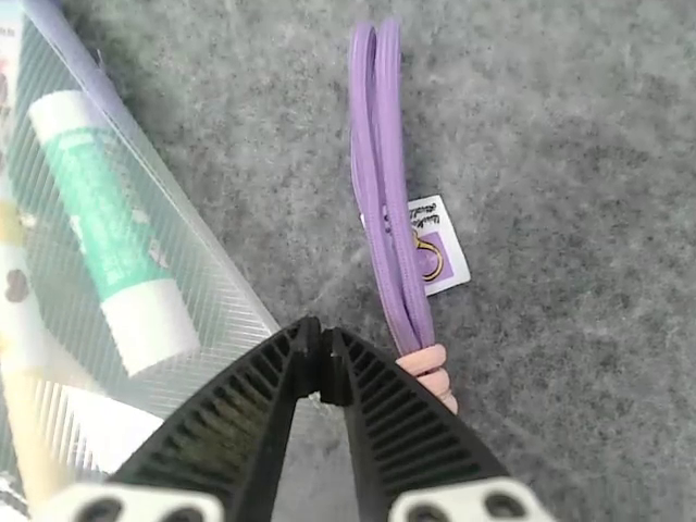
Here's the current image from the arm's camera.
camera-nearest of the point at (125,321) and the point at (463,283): point at (125,321)
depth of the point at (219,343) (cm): 14
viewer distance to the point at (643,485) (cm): 14
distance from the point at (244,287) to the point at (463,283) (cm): 7
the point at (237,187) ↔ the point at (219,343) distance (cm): 5
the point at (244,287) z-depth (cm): 15
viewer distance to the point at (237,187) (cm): 16
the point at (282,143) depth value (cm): 16
